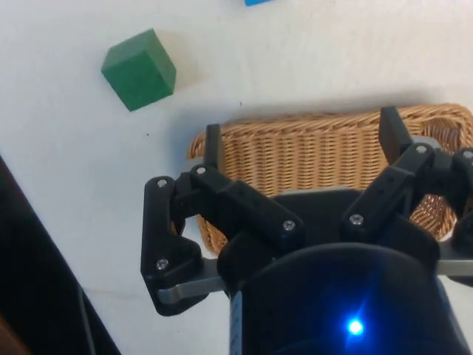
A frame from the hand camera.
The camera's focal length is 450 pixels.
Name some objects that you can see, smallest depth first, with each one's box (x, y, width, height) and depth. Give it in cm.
green cube: [101, 29, 76, 82]; 41.4 cm
brown wicker basket: [188, 104, 285, 149]; 52.8 cm

